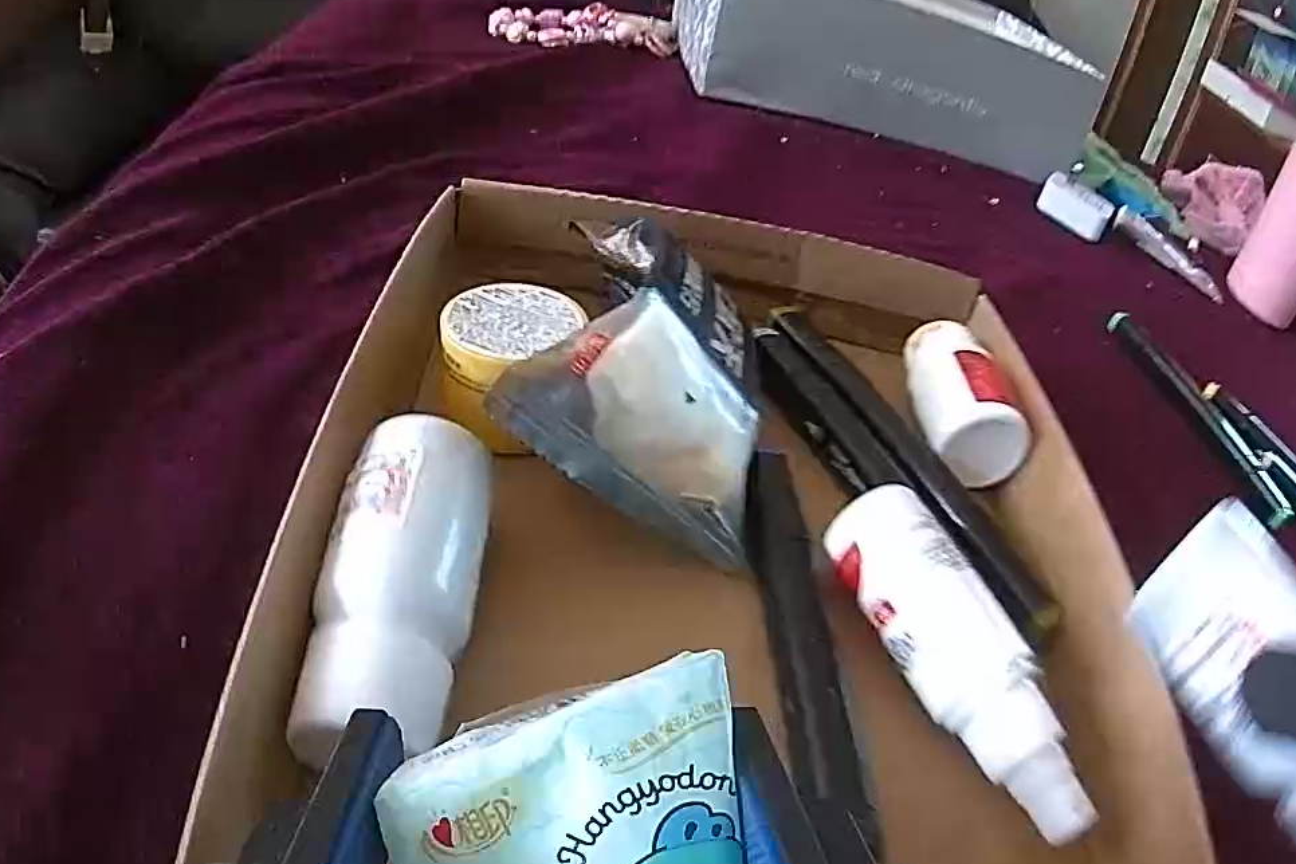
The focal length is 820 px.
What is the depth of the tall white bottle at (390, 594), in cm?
16.6
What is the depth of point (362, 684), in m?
0.14
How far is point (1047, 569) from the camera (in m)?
0.21
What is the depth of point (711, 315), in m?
0.21
